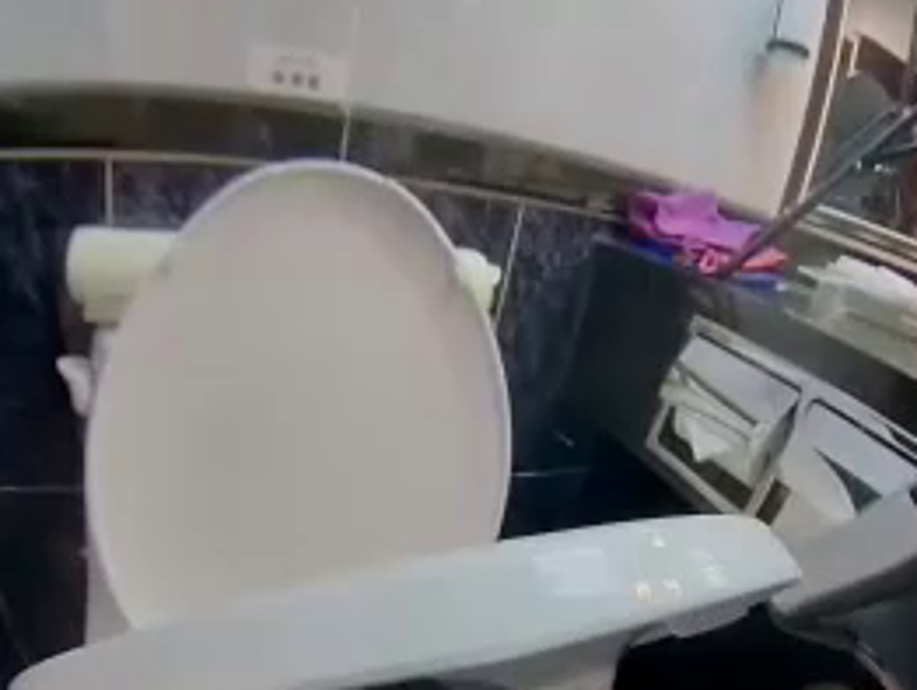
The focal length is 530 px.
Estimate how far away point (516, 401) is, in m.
0.749
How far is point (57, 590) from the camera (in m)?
0.686
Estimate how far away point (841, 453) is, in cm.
36.9
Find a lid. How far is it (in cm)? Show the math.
Pixel: (302, 404)
Edges: (92, 425), (489, 326)
Apparent span = √((489 - 92)² + (425 - 326)²) = 409 px
Physical span ≈ 31.9 cm
Depth = focal length × physical span / apparent span = 530 × 31.9 / 409 = 41.3 cm
